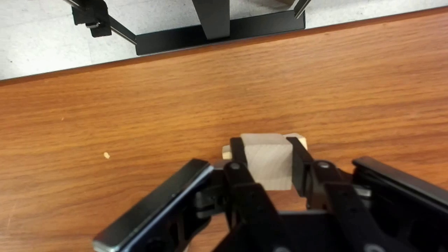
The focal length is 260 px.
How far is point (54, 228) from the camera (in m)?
0.231
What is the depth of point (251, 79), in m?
0.210
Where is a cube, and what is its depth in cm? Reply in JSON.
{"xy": [268, 165], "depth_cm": 16.0}
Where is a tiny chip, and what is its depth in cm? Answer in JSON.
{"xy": [106, 155], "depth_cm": 22.2}
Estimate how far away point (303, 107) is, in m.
0.211
